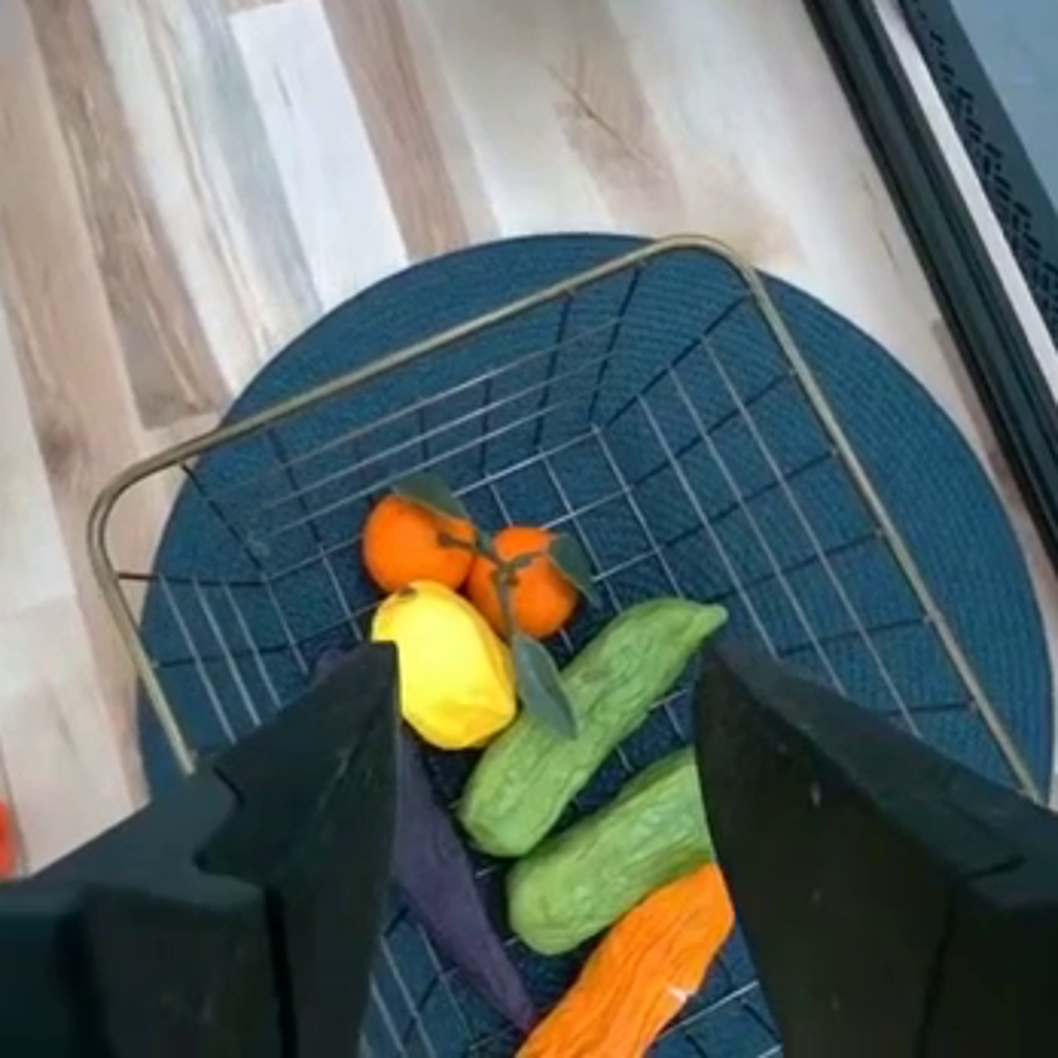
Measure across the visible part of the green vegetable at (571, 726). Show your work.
Actual size ≈ 12.1 cm
Endpoints: (474, 844), (679, 598)
Size in pixels = √((679 - 474)² + (844 - 598)²) = 320 px
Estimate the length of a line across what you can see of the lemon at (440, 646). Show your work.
Actual size ≈ 6.4 cm
Endpoints: (416, 582), (478, 744)
Size in pixels = √((478 - 416)² + (744 - 582)²) = 173 px
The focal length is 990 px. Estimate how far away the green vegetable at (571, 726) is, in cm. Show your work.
Depth = focal length × actual size / size in pixels = 990 × 12.1 / 320 = 37.4 cm
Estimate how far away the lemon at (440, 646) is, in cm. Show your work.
Depth = focal length × actual size / size in pixels = 990 × 6.4 / 173 = 36.6 cm
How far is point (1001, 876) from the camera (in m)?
0.059
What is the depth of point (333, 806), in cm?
7.3
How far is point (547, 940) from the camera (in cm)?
35.3
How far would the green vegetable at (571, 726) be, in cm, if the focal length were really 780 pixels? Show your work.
Depth = focal length × actual size / size in pixels = 780 × 12.1 / 320 = 29.5 cm
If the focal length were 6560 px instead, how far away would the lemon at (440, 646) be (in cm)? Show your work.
Depth = focal length × actual size / size in pixels = 6560 × 6.4 / 173 = 242.7 cm
